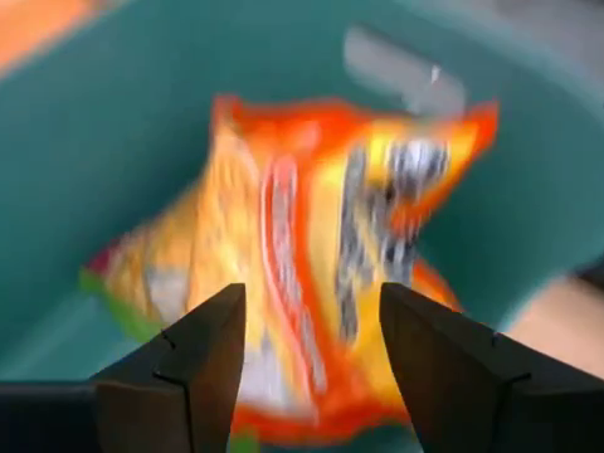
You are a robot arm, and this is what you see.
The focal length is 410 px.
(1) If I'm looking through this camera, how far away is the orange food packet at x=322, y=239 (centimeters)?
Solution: 13.9 centimeters
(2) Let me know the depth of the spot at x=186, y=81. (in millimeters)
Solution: 196 millimeters
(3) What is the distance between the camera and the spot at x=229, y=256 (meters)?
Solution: 0.151 meters
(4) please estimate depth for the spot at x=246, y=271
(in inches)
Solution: 5.9 inches
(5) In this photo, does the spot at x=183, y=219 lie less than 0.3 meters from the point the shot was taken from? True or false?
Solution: True
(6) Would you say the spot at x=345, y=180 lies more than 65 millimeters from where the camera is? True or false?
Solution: True
